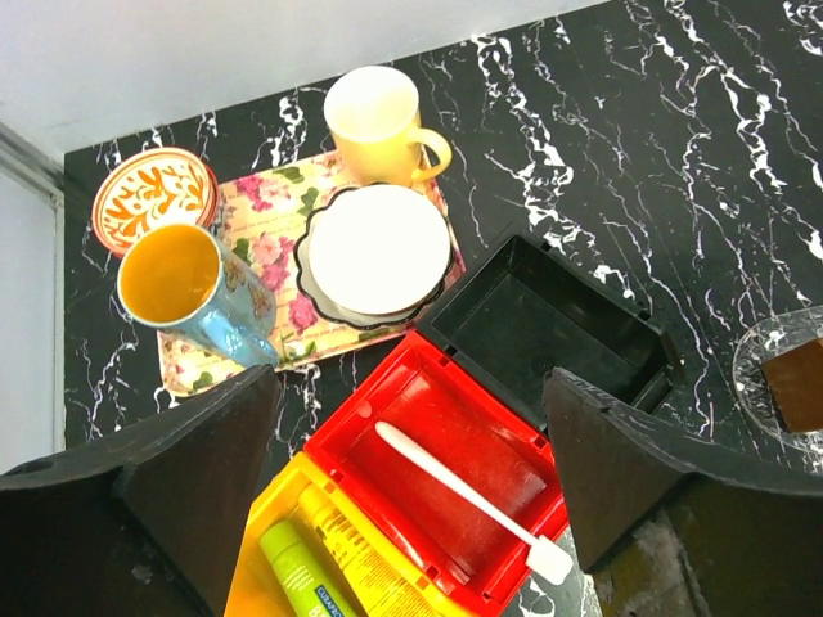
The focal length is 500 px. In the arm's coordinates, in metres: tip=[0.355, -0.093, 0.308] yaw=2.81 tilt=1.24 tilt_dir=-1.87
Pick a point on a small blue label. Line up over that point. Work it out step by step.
Small blue label: at (322, 591)
Where the gripper would land: (447, 461)
Offset right in the picture ≈ -0.092 m
Offset up in the picture ≈ -0.096 m
Picture right, in the arm's axes = (cos(yaw), sin(yaw)) = (cos(2.81), sin(2.81)) = (-0.946, 0.326)
Picture up, in the arm's axes = (-sin(yaw), cos(yaw)) = (-0.326, -0.946)
Move = offset right × picture right + offset up × picture up = -0.092 × (-0.946, 0.326) + (-0.096) × (-0.326, -0.946) = (0.118, 0.061) m
Goal = tip + move = (0.355, -0.093) + (0.118, 0.061) = (0.473, -0.032) m
Length of the move = √(0.118² + 0.061²) = 0.133 m
Lined up before the move (within 0.02 m)? 0.133 ≥ 0.02, so no
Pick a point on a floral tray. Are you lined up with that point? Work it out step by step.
Floral tray: at (261, 221)
Where the gripper would land: (447, 461)
Offset right in the picture ≈ -0.186 m
Offset up in the picture ≈ 0.237 m
Picture right, in the arm's axes = (cos(yaw), sin(yaw)) = (cos(2.81), sin(2.81)) = (-0.946, 0.326)
Picture up, in the arm's axes = (-sin(yaw), cos(yaw)) = (-0.326, -0.946)
Move = offset right × picture right + offset up × picture up = -0.186 × (-0.946, 0.326) + 0.237 × (-0.326, -0.946) = (0.099, -0.285) m
Goal = tip + move = (0.355, -0.093) + (0.099, -0.285) = (0.454, -0.378) m
Length of the move = √(0.099² + (-0.285)²) = 0.302 m
Lined up (within 0.02 m)? 0.302 ≥ 0.02, so no
